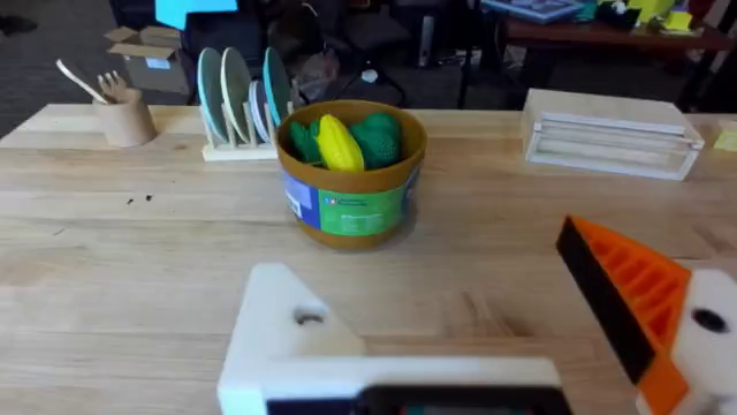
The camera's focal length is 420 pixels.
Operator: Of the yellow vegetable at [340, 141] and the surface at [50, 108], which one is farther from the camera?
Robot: Comparing how far the surface at [50, 108] and the yellow vegetable at [340, 141] are from the camera, the farther is the surface at [50, 108].
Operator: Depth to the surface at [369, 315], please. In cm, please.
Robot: The scene depth at the surface at [369, 315] is 34.9 centimetres.
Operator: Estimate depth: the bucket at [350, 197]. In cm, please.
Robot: The bucket at [350, 197] is at a depth of 35.1 centimetres.
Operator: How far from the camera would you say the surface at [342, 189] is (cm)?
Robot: The range from the camera to the surface at [342, 189] is 34.5 centimetres.
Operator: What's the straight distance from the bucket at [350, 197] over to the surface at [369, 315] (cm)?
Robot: The actual distance between the bucket at [350, 197] and the surface at [369, 315] is close to 9.9 centimetres.
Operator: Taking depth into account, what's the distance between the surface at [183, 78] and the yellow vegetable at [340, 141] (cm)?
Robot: The vector from the surface at [183, 78] to the yellow vegetable at [340, 141] has a length of 276.1 centimetres.
